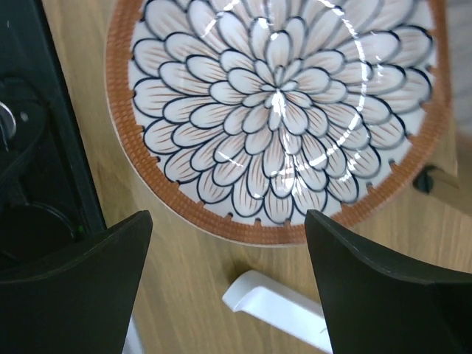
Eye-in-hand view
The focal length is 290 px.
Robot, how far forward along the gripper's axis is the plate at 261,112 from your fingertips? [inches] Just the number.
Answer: 3.2
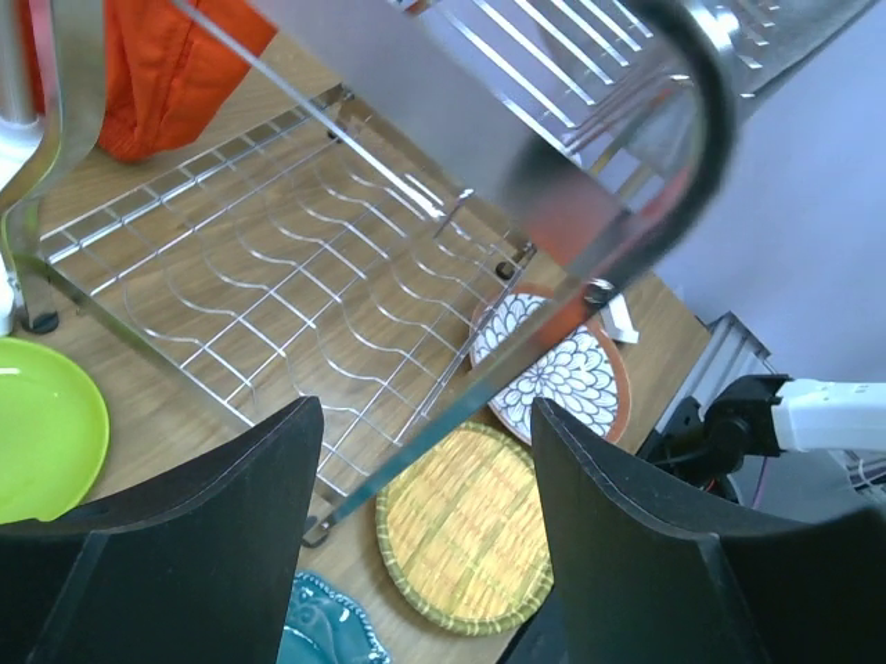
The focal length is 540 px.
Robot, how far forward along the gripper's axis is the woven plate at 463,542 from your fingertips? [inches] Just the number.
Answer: 3.2
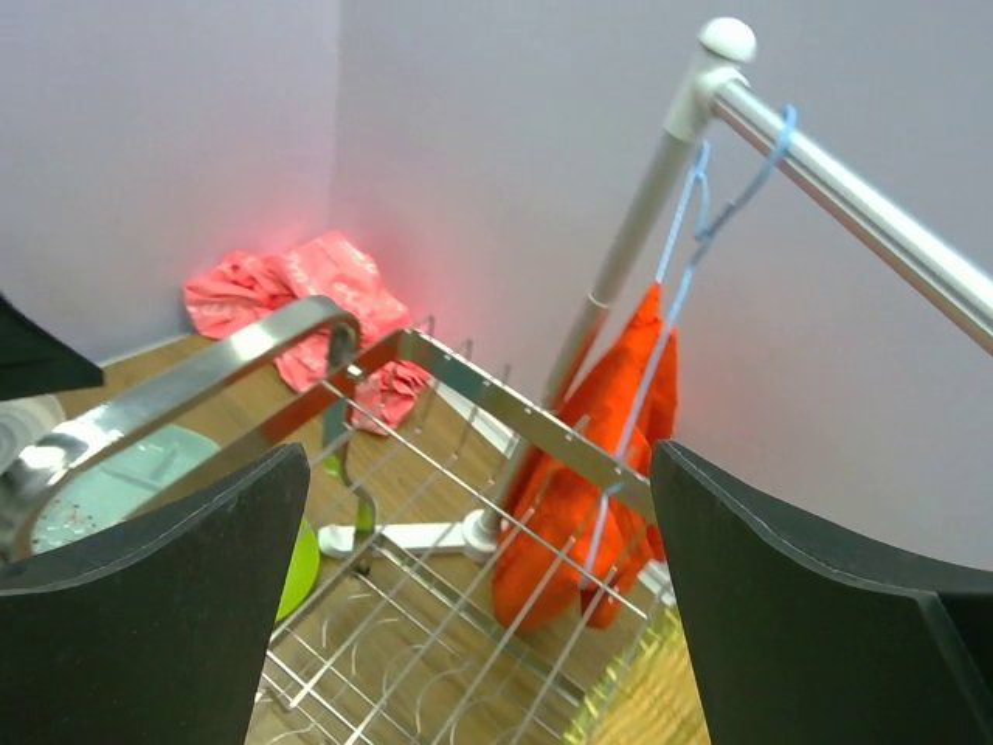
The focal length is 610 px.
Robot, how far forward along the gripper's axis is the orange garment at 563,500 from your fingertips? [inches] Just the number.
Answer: 5.2
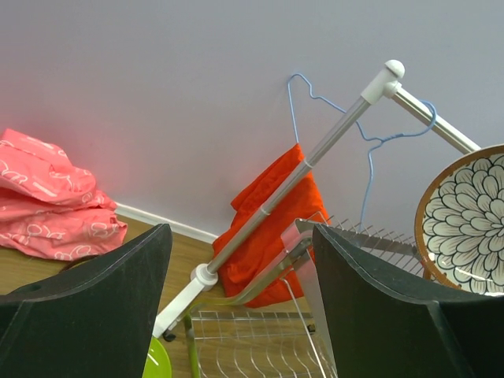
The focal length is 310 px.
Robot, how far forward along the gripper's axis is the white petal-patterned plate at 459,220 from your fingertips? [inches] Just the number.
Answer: 5.8
